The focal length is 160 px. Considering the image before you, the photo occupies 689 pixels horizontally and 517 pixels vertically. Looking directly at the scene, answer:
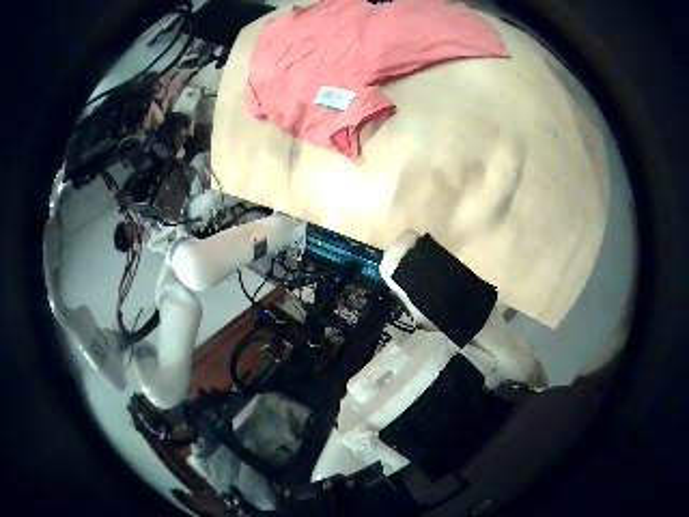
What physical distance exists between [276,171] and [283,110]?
0.149 metres

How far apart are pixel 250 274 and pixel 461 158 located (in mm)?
2201

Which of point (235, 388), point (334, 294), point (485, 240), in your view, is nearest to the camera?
point (485, 240)

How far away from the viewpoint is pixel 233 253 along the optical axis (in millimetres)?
295

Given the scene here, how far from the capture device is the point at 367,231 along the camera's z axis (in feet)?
1.077

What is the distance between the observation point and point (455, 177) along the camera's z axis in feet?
0.694

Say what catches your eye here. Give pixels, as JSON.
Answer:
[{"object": "clothing", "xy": [356, 65]}]

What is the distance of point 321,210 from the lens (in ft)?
1.172

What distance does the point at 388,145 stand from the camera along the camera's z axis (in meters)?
0.240

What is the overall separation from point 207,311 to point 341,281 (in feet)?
5.612

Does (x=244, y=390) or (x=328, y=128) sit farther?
(x=244, y=390)

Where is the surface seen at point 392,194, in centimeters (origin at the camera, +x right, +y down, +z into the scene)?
(9.6, -10.7, 27.4)

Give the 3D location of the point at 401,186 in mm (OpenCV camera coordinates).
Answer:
(108, -119, 261)

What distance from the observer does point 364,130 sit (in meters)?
0.245

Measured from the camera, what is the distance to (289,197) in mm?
384

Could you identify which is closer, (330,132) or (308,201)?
(330,132)

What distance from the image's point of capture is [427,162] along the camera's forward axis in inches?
8.80

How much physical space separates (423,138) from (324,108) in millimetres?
193
